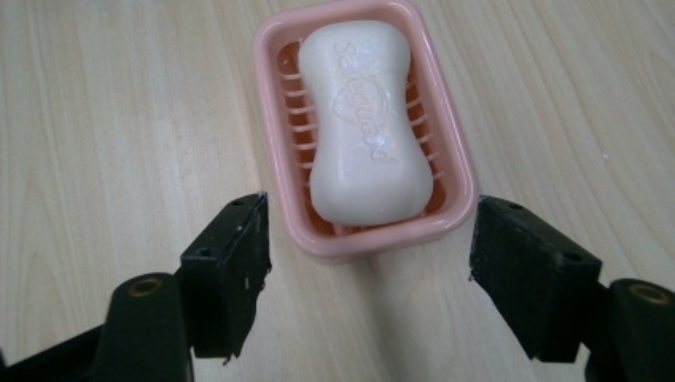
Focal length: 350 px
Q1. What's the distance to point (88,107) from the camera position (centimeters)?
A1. 19.7 centimeters

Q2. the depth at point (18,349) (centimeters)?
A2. 16.8 centimeters

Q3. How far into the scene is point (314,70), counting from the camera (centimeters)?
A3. 15.0 centimeters

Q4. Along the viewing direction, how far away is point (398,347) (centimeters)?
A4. 16.5 centimeters

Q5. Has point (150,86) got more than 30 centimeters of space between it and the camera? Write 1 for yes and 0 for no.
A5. 0

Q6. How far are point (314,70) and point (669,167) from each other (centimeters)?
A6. 19.5 centimeters

